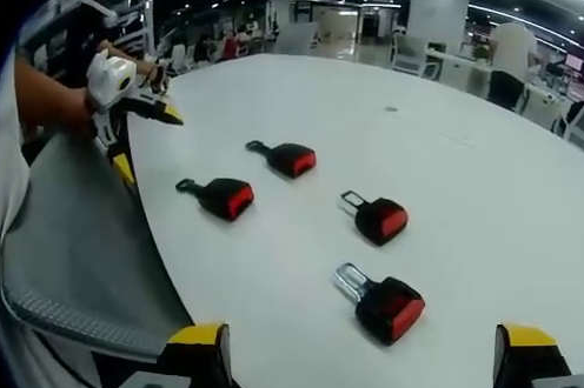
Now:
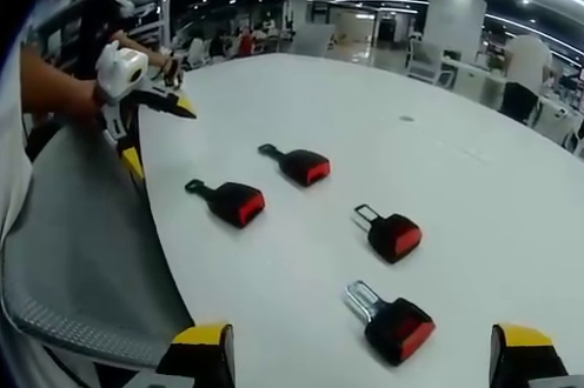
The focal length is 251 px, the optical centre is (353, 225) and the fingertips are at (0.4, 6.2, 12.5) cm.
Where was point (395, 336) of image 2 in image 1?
[385, 313]
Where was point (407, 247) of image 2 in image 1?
[394, 229]
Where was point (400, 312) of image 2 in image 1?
[389, 291]
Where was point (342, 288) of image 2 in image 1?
[331, 271]
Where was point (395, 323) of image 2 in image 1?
[384, 302]
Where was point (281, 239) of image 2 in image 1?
[271, 228]
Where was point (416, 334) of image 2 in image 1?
[406, 312]
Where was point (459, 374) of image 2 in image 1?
[454, 353]
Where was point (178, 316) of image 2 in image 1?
[175, 312]
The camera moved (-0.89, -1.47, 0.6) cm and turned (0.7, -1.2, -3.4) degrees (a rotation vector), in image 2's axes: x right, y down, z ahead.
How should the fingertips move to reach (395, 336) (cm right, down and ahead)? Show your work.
Same point in image 1: (385, 313)
Lens distortion: too large to triangulate
Depth ≈ 20.4 cm
Right of the camera ≈ 3.8 cm
Down from the camera ≈ 9.8 cm
From the fingertips = (right, down, depth) - fingertips = (3.8, 9.8, 20.4) - (0.4, 6.2, 12.5) = (3.4, 3.6, 7.9) cm
Between the fingers? no
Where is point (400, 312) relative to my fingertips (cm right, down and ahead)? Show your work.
Same point in image 1: (389, 291)
Lens distortion: too large to triangulate
Depth ≈ 22.3 cm
Right of the camera ≈ 4.5 cm
Down from the camera ≈ 8.2 cm
From the fingertips = (right, down, depth) - fingertips = (4.5, 8.2, 22.3) - (0.4, 6.2, 12.5) = (4.1, 2.0, 9.8) cm
Between the fingers? no
